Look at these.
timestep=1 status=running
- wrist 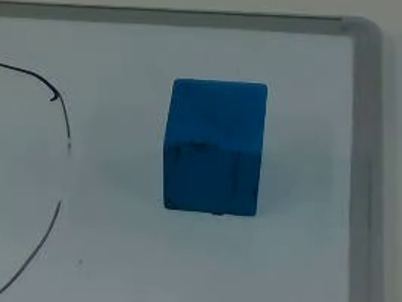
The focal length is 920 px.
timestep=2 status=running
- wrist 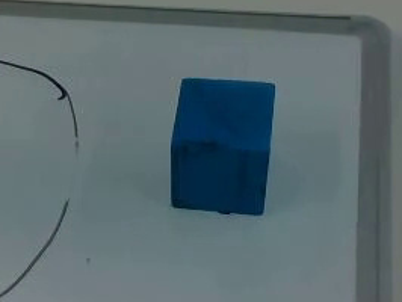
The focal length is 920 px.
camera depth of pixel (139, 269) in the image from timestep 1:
45.6 cm
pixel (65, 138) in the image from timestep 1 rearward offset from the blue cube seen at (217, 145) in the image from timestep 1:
7.7 cm
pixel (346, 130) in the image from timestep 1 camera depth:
52.2 cm
